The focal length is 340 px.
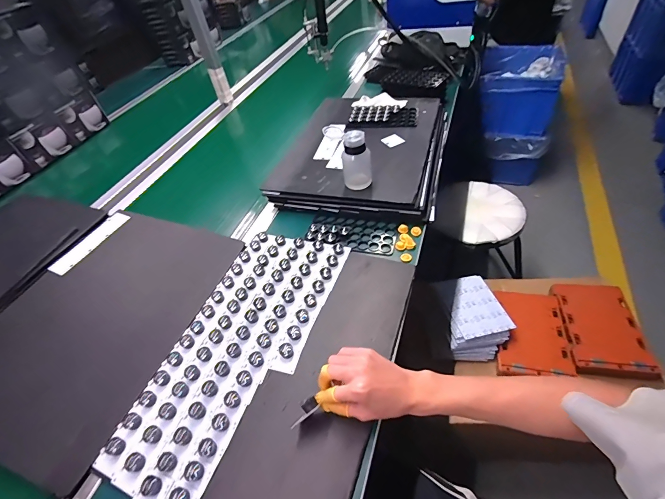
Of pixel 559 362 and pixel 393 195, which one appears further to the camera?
pixel 559 362

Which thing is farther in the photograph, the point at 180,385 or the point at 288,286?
the point at 288,286

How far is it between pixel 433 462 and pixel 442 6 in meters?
1.497

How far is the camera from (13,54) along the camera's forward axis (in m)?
0.968

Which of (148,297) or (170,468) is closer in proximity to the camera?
(170,468)

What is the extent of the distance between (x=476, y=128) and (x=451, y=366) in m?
1.206

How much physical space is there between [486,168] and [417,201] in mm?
1227

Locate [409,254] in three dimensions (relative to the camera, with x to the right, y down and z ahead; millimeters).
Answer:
(153, 10, 675)

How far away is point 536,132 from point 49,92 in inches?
73.20

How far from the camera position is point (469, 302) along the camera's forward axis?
2.942ft

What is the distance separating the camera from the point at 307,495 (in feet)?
1.434

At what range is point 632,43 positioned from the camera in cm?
186.4

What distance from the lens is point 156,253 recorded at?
77.5cm

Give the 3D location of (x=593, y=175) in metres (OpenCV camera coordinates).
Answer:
(1.210, -0.344, 1.577)

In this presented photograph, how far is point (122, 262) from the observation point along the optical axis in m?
0.753

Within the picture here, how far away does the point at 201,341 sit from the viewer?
1.936ft

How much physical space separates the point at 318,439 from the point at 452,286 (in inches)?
24.18

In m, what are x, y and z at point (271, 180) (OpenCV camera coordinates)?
(-0.146, -0.164, 0.815)

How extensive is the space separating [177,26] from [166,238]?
125.1cm

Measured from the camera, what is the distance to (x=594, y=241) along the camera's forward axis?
1544mm

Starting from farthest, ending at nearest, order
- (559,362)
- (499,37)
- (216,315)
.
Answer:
(499,37)
(559,362)
(216,315)

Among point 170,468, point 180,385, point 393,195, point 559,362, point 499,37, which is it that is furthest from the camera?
point 499,37

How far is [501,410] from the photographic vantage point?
1.370ft
